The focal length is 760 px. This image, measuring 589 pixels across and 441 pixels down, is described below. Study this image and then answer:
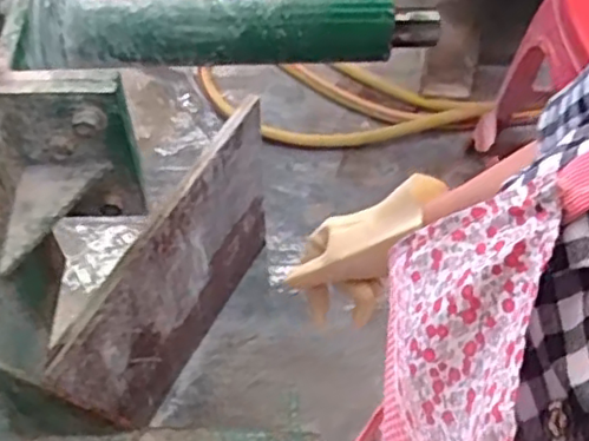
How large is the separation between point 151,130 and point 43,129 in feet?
3.26

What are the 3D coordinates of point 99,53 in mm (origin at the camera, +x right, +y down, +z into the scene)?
(-241, -206, 923)

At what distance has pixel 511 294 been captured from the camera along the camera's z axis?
0.848 feet

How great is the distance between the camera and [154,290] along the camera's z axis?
43.51 inches

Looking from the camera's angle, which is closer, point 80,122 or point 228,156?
point 80,122

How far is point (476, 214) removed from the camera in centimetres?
27.8

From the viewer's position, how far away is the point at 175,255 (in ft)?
3.71

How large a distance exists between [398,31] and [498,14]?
2.820ft

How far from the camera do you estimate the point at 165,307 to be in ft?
3.83

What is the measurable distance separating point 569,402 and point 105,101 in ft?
2.02

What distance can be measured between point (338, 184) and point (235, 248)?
0.37m

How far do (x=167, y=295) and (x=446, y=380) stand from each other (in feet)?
3.01

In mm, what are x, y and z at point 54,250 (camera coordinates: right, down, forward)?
(-297, 37, 922)

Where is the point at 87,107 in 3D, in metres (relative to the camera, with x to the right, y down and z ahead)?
(-0.209, -0.114, 0.754)

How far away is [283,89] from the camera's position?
1873 millimetres

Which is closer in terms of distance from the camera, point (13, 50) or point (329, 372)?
point (13, 50)

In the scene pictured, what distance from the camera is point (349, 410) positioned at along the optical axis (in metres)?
1.33

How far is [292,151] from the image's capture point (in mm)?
1647

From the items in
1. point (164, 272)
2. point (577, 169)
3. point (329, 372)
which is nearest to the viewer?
point (577, 169)

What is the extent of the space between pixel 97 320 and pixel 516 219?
79.5 cm

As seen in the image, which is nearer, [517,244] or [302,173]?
[517,244]

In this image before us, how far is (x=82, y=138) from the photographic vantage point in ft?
2.58

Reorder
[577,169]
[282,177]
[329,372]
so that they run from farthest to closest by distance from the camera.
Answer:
[282,177]
[329,372]
[577,169]
